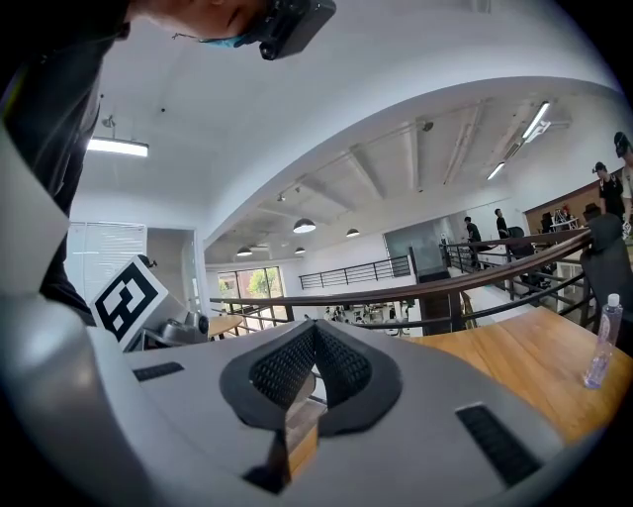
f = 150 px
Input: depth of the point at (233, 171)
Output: 195.7cm
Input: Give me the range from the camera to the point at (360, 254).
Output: 663.8cm
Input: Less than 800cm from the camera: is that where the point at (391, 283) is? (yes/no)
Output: Yes
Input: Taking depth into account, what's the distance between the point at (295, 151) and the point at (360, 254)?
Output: 596.1cm
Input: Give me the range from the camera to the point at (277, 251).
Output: 647.4cm
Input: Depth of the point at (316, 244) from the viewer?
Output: 752.7cm
